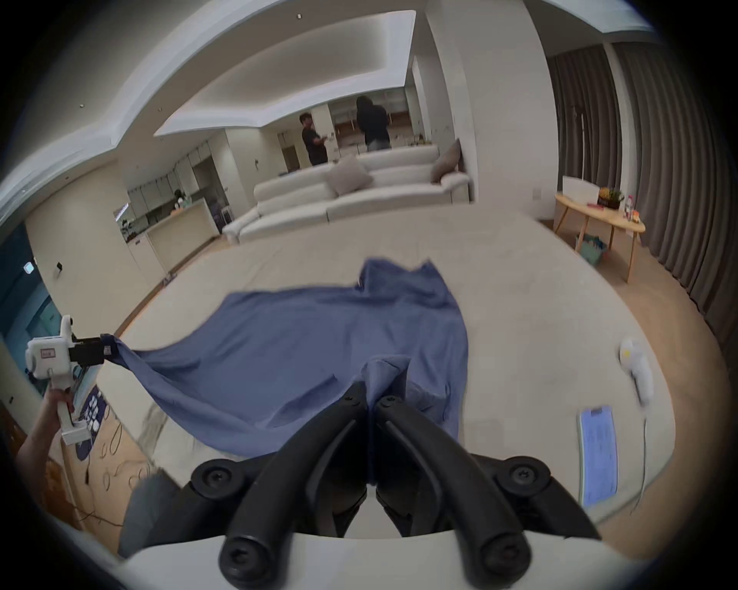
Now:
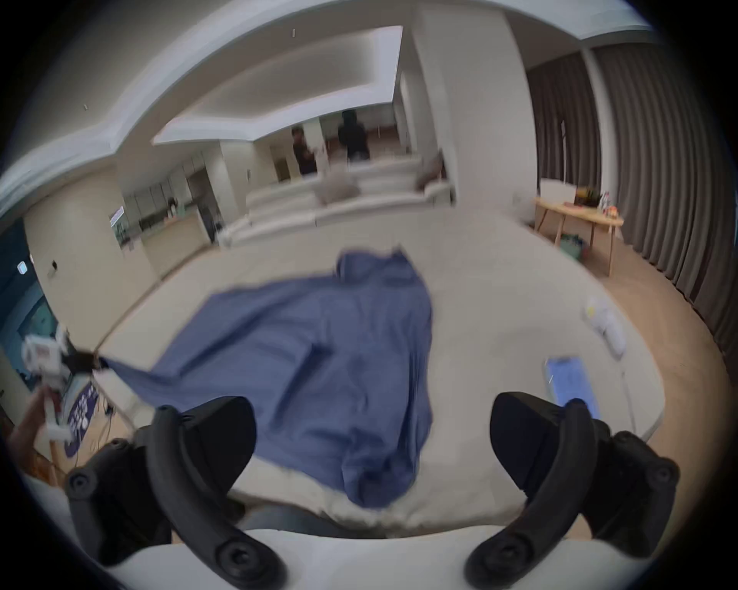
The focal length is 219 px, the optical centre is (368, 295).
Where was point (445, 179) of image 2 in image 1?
[463, 171]
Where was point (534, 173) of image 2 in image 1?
[556, 170]
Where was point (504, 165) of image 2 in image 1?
[524, 159]
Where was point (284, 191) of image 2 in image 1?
[294, 181]
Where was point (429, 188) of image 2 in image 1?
[446, 181]
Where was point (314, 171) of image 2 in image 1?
[324, 160]
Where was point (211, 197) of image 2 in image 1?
[218, 187]
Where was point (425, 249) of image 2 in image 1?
[456, 265]
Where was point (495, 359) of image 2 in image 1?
[532, 412]
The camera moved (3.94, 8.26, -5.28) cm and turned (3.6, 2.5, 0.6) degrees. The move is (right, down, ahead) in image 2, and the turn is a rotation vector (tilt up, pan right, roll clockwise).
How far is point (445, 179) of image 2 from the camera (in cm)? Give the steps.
Match in image 1: (463, 171)
Lens distortion: too large to triangulate
Depth by eye ≈ 185.6 cm
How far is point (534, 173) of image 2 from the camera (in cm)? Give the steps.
Match in image 1: (556, 170)
Lens distortion: too large to triangulate
Depth by eye ≈ 140.2 cm
